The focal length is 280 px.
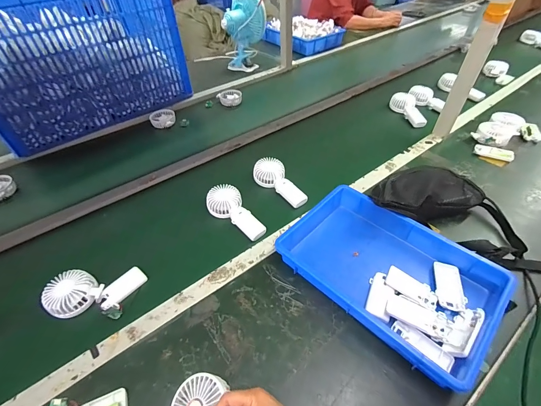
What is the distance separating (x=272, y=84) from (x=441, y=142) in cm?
94.6

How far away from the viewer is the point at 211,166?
0.877m

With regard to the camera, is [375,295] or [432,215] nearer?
[375,295]

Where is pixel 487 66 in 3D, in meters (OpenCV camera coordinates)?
(1.052, -0.661, 1.344)

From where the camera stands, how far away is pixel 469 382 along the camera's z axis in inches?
15.18

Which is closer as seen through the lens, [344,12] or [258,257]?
[258,257]

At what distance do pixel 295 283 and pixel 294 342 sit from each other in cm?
11.5

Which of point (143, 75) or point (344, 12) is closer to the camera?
point (143, 75)

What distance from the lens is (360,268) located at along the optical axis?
581 mm

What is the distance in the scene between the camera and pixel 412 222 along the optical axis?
59.0cm

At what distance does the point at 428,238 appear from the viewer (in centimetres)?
57.8

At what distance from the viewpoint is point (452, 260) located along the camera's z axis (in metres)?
0.556

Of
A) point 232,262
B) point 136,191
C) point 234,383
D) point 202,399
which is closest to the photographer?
point 202,399

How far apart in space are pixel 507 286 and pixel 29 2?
1.302 m

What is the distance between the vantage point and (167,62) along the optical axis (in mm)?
1075

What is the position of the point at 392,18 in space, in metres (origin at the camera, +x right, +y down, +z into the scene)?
(0.847, -1.280, 1.930)

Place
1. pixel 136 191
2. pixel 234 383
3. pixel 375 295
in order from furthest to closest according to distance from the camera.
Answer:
pixel 136 191 → pixel 375 295 → pixel 234 383

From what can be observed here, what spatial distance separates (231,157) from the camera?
2.970ft

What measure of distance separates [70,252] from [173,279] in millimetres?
276

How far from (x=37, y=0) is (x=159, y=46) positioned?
1.157 ft

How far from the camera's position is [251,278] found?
578 mm

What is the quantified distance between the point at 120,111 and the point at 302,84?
3.906ft

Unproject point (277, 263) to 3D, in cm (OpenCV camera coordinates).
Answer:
(1.6, 13.1, 60.2)
